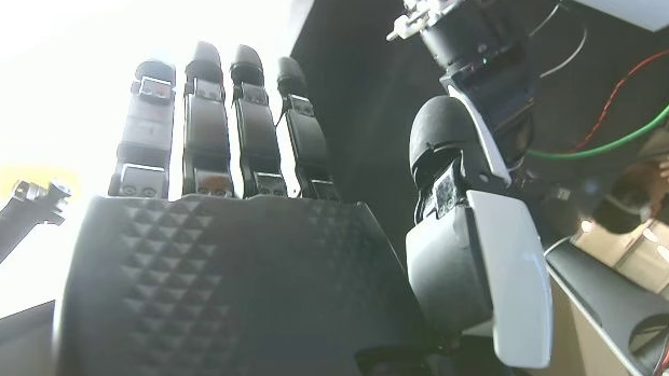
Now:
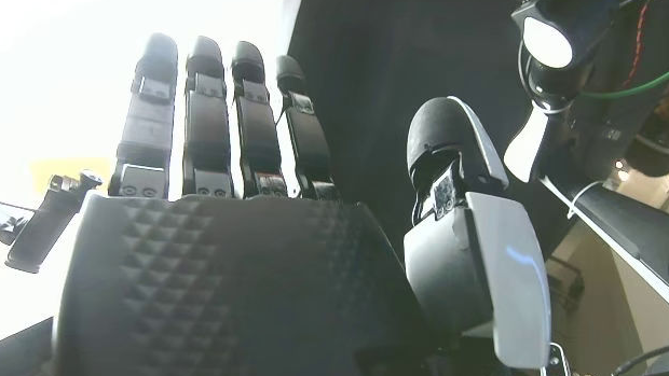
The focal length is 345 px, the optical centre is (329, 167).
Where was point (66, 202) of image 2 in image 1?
[27, 211]
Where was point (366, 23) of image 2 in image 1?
[362, 57]
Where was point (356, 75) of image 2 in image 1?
[346, 106]
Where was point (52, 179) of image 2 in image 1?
[18, 185]
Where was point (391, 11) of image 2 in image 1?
[387, 49]
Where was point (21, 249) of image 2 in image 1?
out of view
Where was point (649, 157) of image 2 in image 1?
[614, 216]
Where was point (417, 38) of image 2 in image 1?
[409, 78]
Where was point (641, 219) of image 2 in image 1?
[606, 285]
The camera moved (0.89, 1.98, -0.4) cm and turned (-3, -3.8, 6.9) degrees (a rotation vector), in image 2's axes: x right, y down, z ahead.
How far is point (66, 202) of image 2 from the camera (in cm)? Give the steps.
Match in image 1: (27, 211)
Lens distortion: too large to triangulate
Estimated depth: about 29.7 cm
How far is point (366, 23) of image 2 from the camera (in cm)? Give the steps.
Match in image 1: (362, 57)
Lens distortion: small
With the camera's turn undone = (362, 57) rotated by (3, 3.8, -6.9) degrees = (371, 31)
Shift in y = 31 - 23 = 8 px, too small to triangulate
Estimated depth: about 65.8 cm
